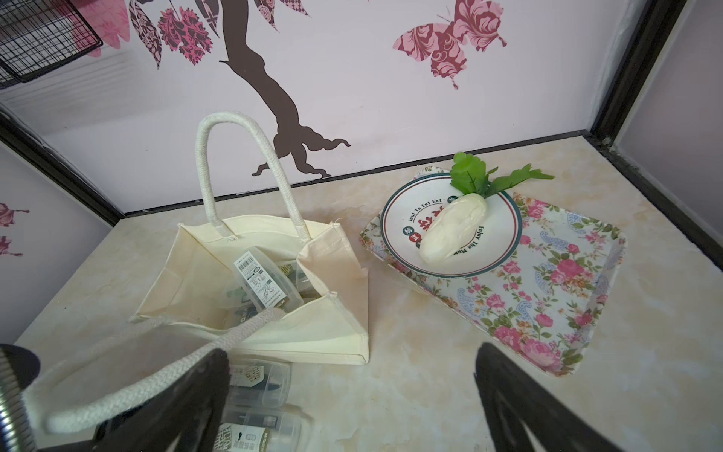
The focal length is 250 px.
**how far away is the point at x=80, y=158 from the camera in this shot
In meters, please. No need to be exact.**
Approx. 0.62 m

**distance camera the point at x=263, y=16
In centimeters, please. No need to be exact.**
Approx. 42 cm

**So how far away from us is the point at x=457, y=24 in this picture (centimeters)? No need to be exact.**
Approx. 42 cm

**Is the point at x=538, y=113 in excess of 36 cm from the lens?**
Yes

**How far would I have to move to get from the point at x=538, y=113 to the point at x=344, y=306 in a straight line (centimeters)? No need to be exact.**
Approx. 53 cm

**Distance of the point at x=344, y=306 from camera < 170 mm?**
No

